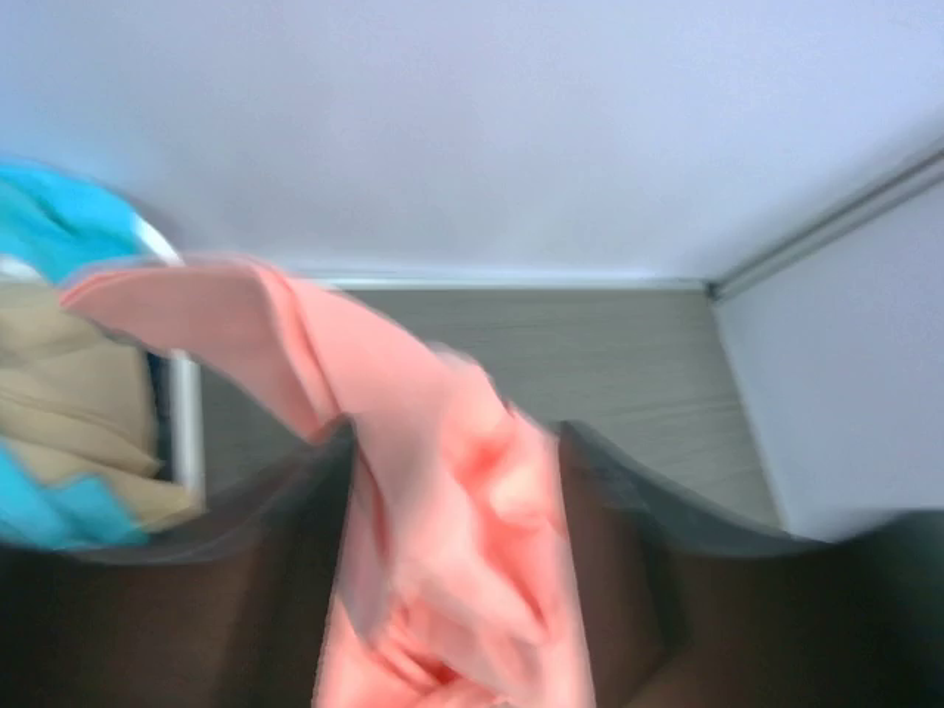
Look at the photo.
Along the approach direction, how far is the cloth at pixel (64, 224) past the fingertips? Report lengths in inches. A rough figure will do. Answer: 8
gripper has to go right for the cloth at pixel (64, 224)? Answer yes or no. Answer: no
